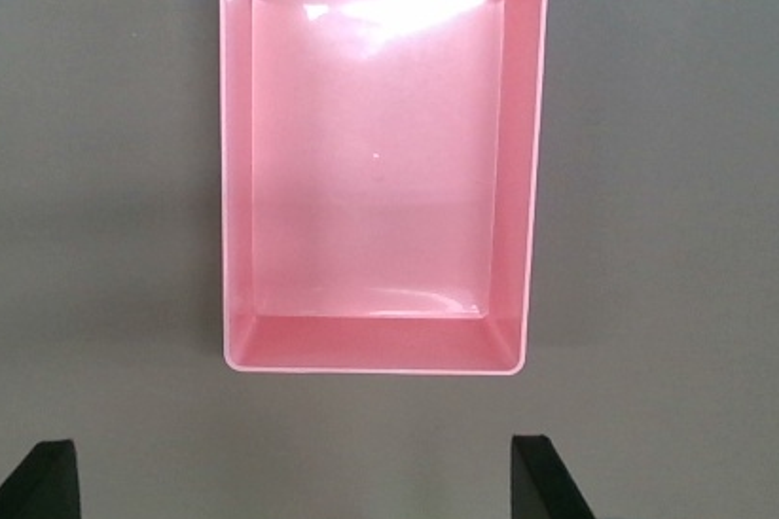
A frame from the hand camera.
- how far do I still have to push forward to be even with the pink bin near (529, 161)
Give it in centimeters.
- about 40.8cm
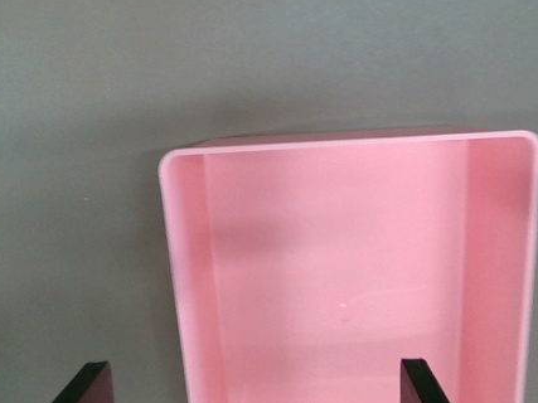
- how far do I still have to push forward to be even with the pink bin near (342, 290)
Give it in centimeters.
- about 26.4cm
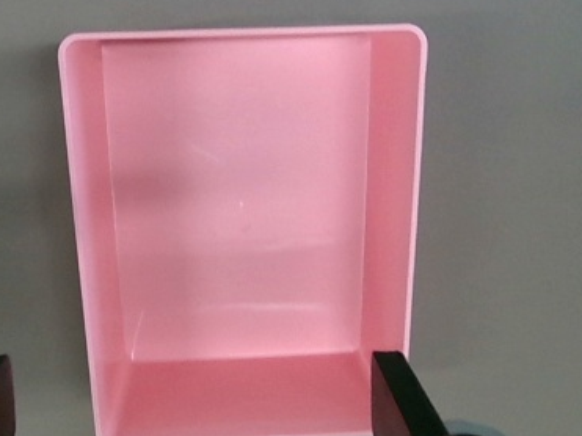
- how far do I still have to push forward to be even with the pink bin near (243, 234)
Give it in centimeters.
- about 36.4cm
